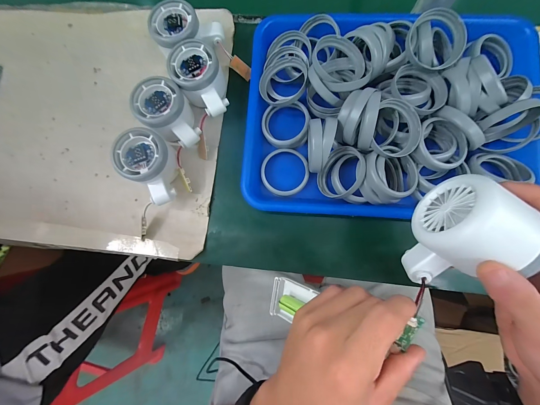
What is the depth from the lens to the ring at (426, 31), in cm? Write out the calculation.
Edge pixels: (436, 8), (436, 70)
Actual span parallel to the image plane ≈ 6.6 cm
Span in the image = 70 - 8 = 62 px
Focal length ≈ 240 px
Distance from the camera = focal length · actual span / span in the image = 240 · 6.6 / 62 = 25.5 cm
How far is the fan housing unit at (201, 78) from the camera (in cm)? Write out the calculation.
Edge pixels: (182, 40), (216, 116)
Actual span parallel to the image plane ≈ 10.1 cm
Span in the image = √((216 - 182)² + (116 - 40)²) = 83 px
Distance from the camera = focal length · actual span / span in the image = 240 · 10.1 / 83 = 29.2 cm
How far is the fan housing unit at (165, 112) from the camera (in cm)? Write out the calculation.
Edge pixels: (132, 91), (200, 139)
Actual span parallel to the image plane ≈ 9.9 cm
Span in the image = √((200 - 132)² + (139 - 91)²) = 83 px
Distance from the camera = focal length · actual span / span in the image = 240 · 9.9 / 83 = 28.6 cm
